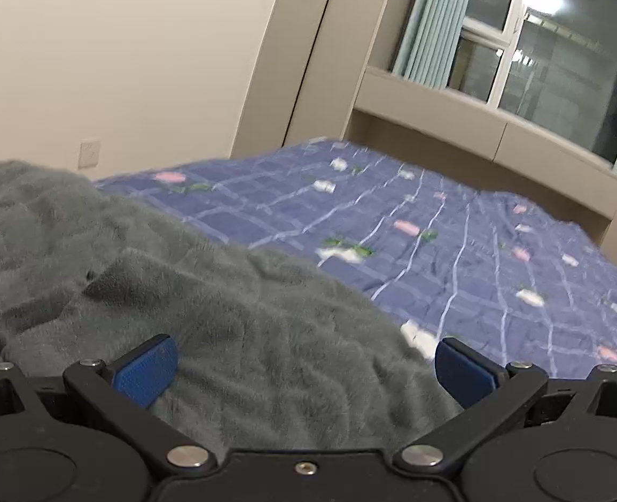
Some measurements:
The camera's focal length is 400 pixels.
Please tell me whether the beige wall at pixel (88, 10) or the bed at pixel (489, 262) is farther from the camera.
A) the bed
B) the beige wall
B)
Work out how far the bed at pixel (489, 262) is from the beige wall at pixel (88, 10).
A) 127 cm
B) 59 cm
A)
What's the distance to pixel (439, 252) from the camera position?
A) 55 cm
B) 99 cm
A)
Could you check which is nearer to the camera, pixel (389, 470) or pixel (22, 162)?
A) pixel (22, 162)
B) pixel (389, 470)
B)
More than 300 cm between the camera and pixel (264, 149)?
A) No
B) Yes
A)
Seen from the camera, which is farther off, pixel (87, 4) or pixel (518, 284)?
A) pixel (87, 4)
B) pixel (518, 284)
A)
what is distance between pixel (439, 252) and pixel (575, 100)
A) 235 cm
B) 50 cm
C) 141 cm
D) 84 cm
A)
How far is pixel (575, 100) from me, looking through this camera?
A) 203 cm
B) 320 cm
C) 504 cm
A)
